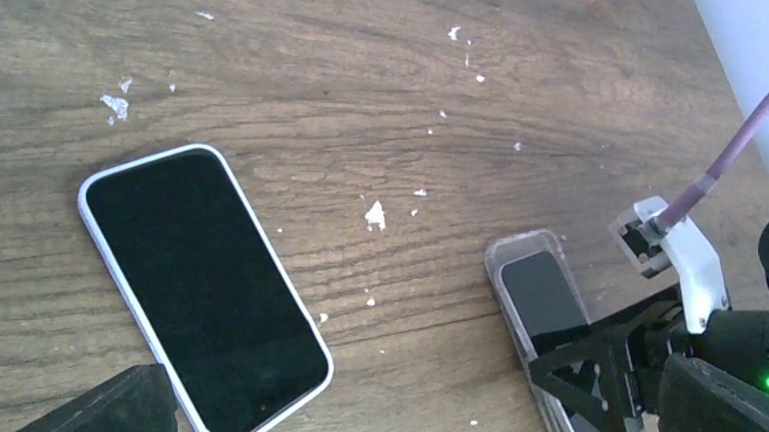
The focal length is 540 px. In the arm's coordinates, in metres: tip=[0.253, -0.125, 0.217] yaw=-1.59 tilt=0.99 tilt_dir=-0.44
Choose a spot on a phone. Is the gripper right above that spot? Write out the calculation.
Phone: at (193, 263)
Spot straight below the gripper: (196, 427)
Error right in the image: about -0.013 m
Error up in the image: about 0.078 m
Image right, in the arm's axes = (cos(yaw), sin(yaw)) = (cos(-1.59), sin(-1.59)) = (-0.019, -1.000)
Image up, in the arm's axes = (-sin(yaw), cos(yaw)) = (1.000, -0.019)
Move = error right * image right + error up * image up = -0.013 * (-0.019, -1.000) + 0.078 * (1.000, -0.019) = (0.078, 0.012) m
Target = tip + move = (0.253, -0.125) + (0.078, 0.012) = (0.331, -0.113) m
Length of the move = sqrt(0.078^2 + 0.012^2) = 0.079 m
Lined up (within 0.02 m)? 0.079 >= 0.02, so no
